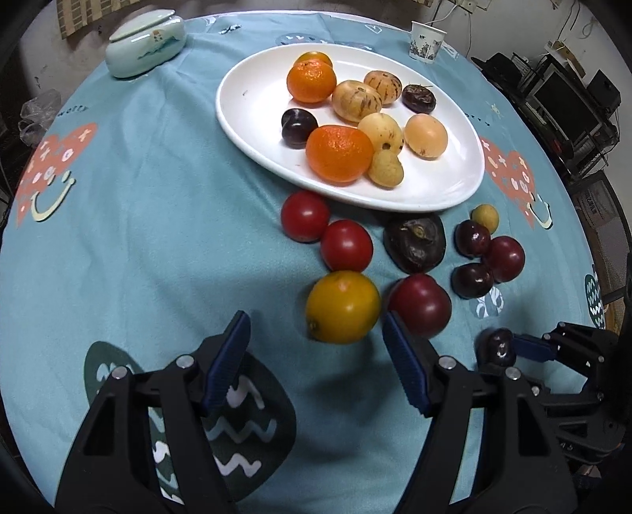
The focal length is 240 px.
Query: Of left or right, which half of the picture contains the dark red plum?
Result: Right.
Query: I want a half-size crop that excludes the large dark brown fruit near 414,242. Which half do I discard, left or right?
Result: Right.
